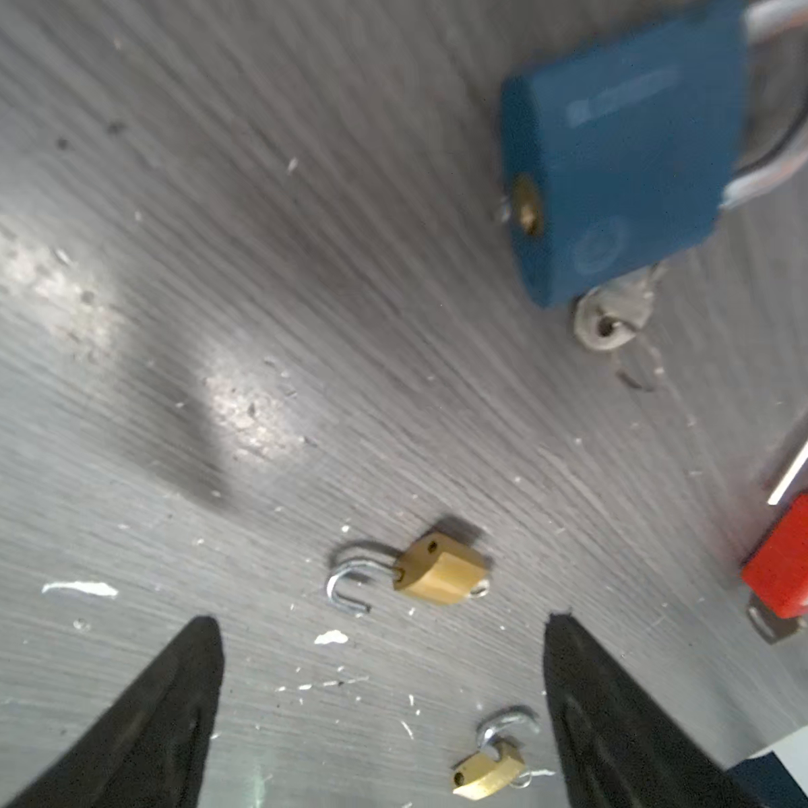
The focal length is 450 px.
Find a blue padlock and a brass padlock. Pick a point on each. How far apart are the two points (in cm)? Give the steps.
Blue padlock: at (623, 121), depth ≈ 7.1 cm
Brass padlock: at (439, 573), depth ≈ 12.6 cm
Gap in the image plane ≈ 9.0 cm
Depth gap = 12.6 - 7.1 = 5.5 cm
Total distance = √(gap in the image plane² + depth gap²) = √(9.0² + 5.5²) = 10.5 cm
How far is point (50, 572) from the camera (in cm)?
10.7
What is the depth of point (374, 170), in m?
0.077
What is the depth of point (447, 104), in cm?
7.5
